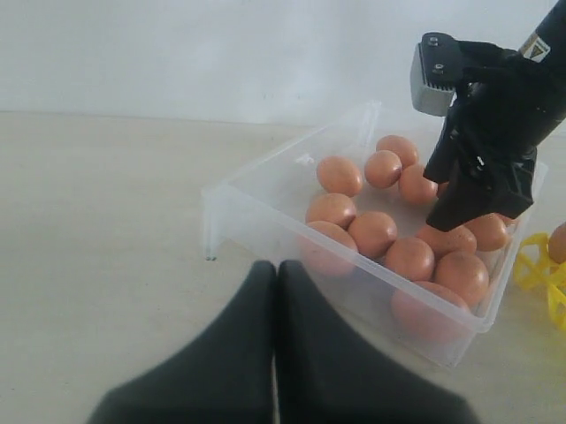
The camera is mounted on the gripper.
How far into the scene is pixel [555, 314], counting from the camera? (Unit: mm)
337

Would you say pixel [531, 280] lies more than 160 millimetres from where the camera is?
Yes.

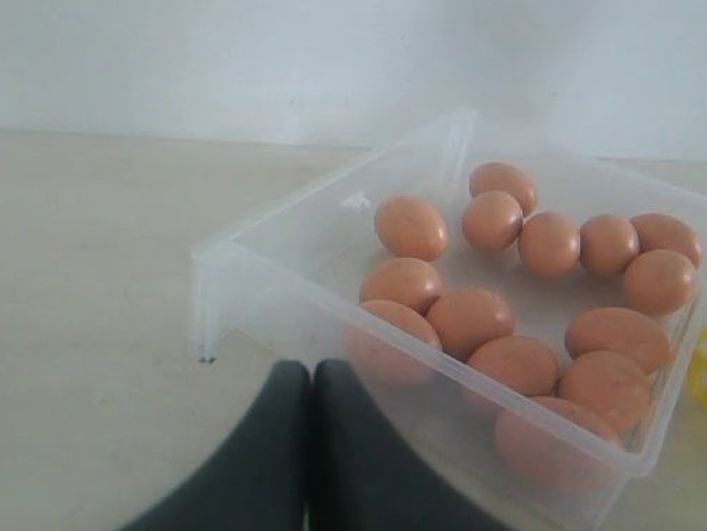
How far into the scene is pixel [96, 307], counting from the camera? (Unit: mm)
385

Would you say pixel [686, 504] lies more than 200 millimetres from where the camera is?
Yes.

